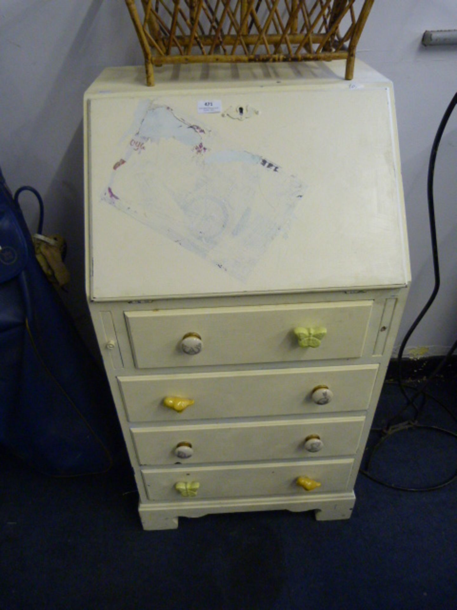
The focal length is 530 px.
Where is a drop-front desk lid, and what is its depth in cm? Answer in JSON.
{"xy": [243, 181], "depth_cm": 93.8}
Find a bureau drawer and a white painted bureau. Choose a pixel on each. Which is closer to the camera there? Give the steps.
Bureau drawer: pixel (247, 393), depth: about 106.4 cm
White painted bureau: pixel (245, 277), depth: about 91.4 cm
Comparison: 91.4 < 106.4
Closer: white painted bureau
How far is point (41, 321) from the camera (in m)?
1.216
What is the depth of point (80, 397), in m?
1.337
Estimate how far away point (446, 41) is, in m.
1.157
